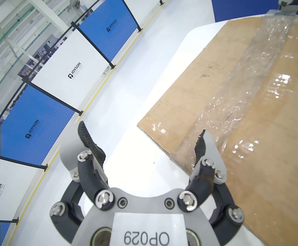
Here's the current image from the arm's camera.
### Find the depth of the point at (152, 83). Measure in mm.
Close to 1614 millimetres.

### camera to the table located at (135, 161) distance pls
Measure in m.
0.373 metres or so.

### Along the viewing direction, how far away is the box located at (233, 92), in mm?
Its depth is about 152 millimetres.

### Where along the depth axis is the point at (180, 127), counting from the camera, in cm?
It's about 16.7 centimetres away.

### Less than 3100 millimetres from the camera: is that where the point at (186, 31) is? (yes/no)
yes

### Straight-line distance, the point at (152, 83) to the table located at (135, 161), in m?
Approximately 1.450 metres.

